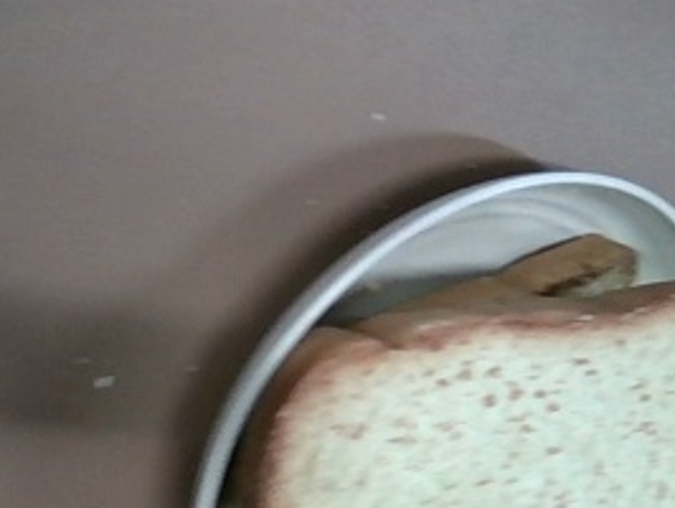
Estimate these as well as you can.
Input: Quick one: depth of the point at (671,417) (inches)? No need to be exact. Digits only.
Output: 11
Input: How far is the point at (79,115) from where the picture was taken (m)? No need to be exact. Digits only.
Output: 0.22
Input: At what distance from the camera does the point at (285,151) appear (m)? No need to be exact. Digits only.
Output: 0.26
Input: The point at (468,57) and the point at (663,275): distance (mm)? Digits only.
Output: 106
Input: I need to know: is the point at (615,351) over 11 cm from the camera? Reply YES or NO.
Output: YES
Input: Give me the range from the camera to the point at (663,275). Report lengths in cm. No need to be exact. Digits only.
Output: 33
